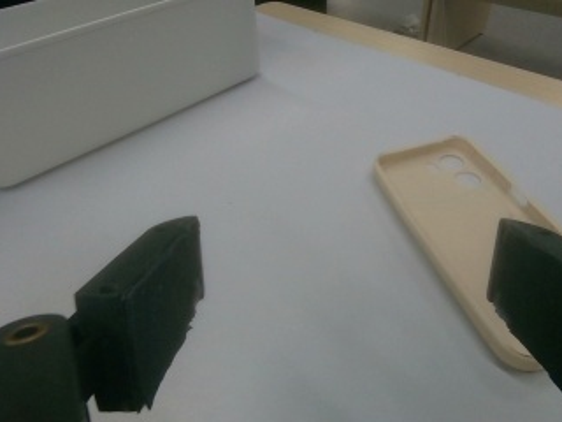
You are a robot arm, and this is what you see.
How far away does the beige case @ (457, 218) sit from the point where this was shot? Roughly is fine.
I'd estimate 24 cm.

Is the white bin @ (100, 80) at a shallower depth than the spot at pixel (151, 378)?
Nope.

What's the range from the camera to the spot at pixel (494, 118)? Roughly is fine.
31 cm.

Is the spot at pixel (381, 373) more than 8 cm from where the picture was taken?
Yep.

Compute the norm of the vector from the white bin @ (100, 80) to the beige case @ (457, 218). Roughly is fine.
Best guess: 28 cm.

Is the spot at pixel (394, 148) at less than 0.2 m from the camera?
Nope.

